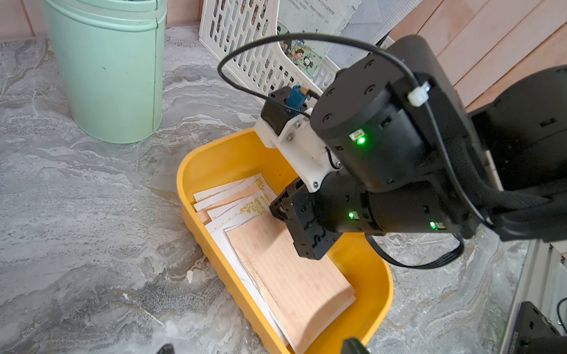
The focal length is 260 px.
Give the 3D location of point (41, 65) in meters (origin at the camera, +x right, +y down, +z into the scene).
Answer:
(-0.307, -0.133, 0.318)

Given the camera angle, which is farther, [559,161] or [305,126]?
[305,126]

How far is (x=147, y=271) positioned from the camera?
246 mm

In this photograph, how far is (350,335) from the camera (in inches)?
9.86

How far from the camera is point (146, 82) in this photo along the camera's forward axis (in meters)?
0.267

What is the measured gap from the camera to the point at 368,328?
0.245 meters

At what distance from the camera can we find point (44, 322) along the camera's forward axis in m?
0.191

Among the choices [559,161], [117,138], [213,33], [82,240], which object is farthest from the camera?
[213,33]

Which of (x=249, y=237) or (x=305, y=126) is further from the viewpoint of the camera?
(x=249, y=237)

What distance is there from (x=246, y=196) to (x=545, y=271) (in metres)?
0.611

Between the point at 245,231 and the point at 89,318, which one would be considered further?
the point at 245,231

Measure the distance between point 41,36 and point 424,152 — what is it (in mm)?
475

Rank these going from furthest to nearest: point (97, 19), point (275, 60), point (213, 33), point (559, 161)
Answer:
point (213, 33) → point (275, 60) → point (97, 19) → point (559, 161)

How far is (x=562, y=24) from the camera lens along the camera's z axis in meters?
0.501

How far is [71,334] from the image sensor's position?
0.194 m

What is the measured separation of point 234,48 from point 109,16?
0.246 metres

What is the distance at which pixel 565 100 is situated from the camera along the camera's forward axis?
0.146 m

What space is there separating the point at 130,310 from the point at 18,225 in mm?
130

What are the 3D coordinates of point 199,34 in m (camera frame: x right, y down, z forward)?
(-0.146, -0.228, 0.460)

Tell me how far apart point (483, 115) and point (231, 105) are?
32.8 cm

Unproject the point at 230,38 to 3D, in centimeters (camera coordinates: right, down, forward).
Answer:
(-8.7, -20.4, 43.1)

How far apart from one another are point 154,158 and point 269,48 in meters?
0.220

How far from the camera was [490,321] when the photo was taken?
0.408 metres
